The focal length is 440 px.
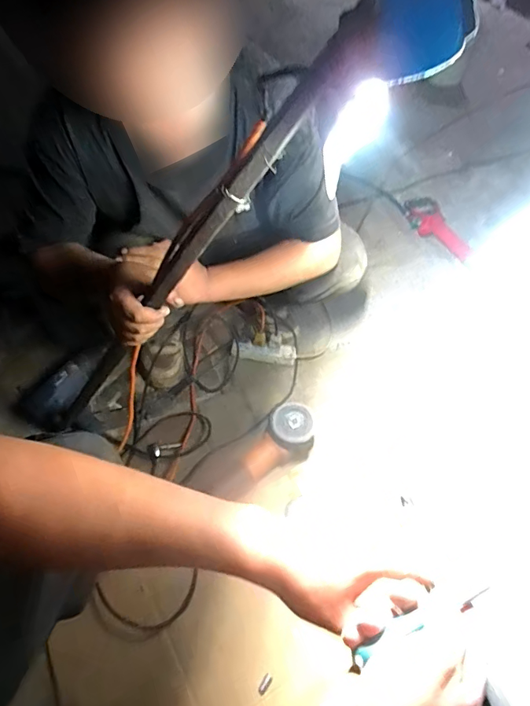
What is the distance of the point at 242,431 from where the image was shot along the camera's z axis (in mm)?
1035

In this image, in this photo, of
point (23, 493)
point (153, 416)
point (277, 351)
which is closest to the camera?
point (23, 493)

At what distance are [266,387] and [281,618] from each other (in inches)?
18.89

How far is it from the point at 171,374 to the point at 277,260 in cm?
41.7

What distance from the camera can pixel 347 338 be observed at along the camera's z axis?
125.3cm

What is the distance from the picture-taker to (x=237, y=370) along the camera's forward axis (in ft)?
3.637

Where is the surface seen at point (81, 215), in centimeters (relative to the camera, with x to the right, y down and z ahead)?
(-32.3, -24.1, 77.4)

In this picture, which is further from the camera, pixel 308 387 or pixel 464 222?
pixel 464 222

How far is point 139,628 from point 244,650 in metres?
0.186

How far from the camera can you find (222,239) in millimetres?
877

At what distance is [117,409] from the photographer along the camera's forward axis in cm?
103.4

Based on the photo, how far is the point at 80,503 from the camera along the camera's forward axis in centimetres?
34.0

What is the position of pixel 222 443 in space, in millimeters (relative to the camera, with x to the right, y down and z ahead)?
(-99, 207, 1012)

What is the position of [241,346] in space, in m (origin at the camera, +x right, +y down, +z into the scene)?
(-0.062, -0.017, 1.145)

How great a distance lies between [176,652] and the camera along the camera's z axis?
29.81 inches

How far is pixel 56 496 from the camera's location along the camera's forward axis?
0.335 metres

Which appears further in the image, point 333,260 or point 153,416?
point 153,416

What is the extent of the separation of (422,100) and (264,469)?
1.806 meters

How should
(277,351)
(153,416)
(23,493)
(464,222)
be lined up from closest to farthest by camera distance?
(23,493) → (153,416) → (277,351) → (464,222)

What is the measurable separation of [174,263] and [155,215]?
0.939ft

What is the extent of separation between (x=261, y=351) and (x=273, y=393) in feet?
0.401

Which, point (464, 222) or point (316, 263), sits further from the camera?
point (464, 222)

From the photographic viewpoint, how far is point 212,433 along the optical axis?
1.012 metres
